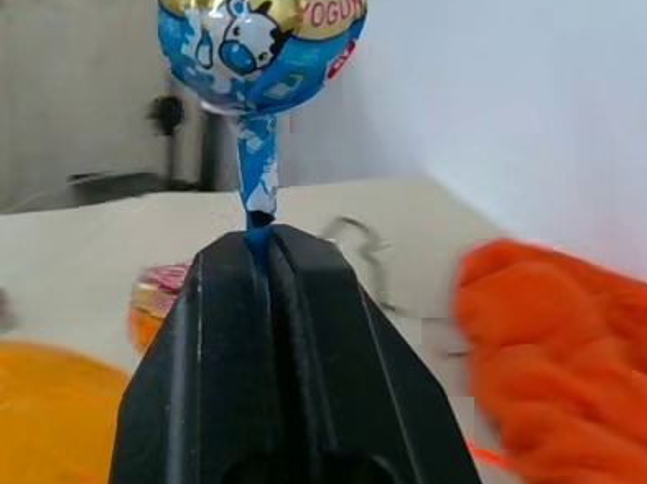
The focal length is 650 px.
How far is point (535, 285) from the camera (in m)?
0.495
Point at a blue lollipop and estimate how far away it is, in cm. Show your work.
Pixel: (262, 2)
Endpoints: (158, 11), (322, 88)
Size in pixels = sqrt((322 - 158)**2 + (88 - 11)**2) = 181 px
True size ~ 2.8 cm
Depth = focal length * true size / size in pixels = 650 * 2.8 / 181 = 10.1 cm
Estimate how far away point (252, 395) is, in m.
0.062
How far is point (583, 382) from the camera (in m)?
0.411
